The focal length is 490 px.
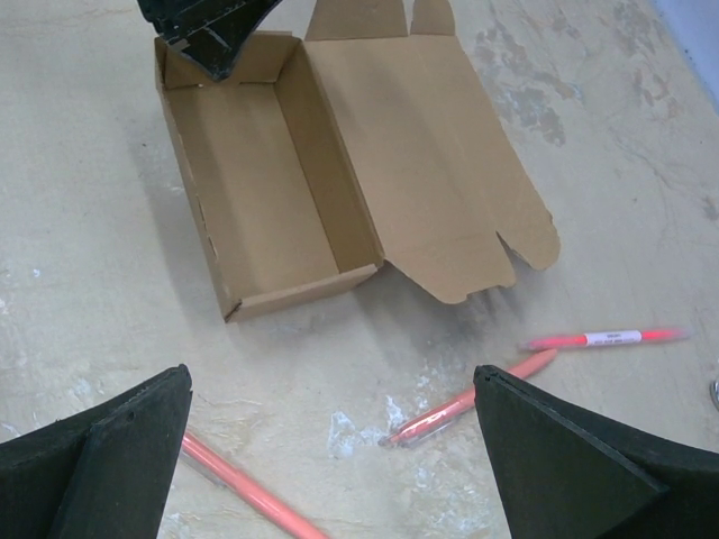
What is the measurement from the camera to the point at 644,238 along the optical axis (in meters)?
0.423

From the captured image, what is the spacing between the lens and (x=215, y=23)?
0.279m

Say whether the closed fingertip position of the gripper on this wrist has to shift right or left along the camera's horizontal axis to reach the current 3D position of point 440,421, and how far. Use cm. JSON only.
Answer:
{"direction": "right", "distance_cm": 6.4}

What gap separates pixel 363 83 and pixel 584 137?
21.3 centimetres

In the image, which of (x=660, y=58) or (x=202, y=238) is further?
(x=660, y=58)

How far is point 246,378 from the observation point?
1.043ft

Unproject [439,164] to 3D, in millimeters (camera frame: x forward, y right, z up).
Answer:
(358, 58, 76)

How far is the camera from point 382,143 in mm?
347

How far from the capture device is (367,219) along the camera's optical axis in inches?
12.60

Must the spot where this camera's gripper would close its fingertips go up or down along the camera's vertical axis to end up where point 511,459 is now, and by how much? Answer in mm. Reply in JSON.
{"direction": "down", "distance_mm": 18}

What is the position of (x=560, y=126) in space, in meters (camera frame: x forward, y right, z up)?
(0.438, 0.177, 0.126)

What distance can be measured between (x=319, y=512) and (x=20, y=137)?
1.069 feet

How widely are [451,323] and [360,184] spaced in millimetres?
122

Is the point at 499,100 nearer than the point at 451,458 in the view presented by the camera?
No

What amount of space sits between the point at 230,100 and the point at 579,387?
34.2cm

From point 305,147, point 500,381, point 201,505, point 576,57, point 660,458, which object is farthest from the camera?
point 576,57

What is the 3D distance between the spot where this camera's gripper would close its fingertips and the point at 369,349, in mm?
197

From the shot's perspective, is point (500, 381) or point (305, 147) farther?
point (305, 147)

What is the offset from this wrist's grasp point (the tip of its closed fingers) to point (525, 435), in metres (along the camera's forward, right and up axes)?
(-0.037, 0.045, -0.009)

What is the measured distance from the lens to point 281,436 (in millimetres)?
313

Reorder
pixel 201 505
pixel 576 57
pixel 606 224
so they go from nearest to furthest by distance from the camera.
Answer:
pixel 201 505, pixel 606 224, pixel 576 57

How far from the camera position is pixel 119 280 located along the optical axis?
0.318 meters

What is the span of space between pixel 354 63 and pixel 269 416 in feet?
0.850

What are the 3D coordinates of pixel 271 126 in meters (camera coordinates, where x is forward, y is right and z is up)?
(0.375, -0.068, 0.110)

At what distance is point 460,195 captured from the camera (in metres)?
0.354

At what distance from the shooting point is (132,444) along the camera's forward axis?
0.101m

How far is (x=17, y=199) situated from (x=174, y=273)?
0.117 meters
